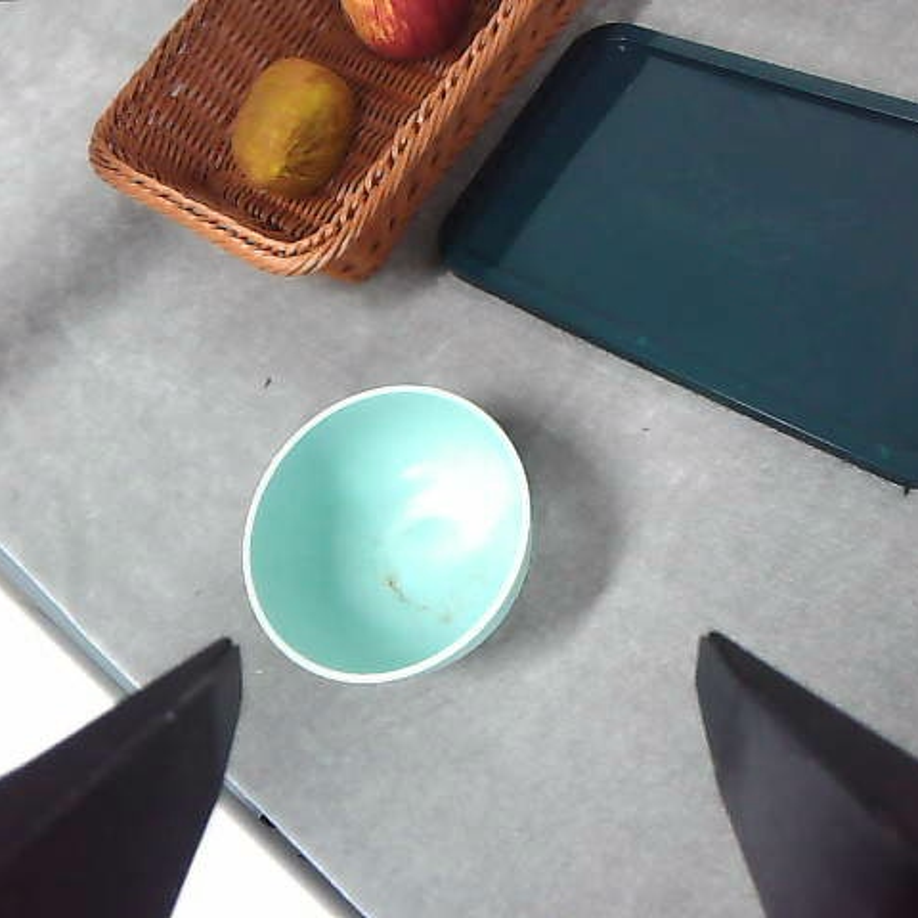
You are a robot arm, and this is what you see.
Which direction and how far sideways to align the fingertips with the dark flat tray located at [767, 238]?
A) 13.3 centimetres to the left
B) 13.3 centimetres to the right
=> B
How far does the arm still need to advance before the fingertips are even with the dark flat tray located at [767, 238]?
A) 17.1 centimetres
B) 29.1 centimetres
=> B
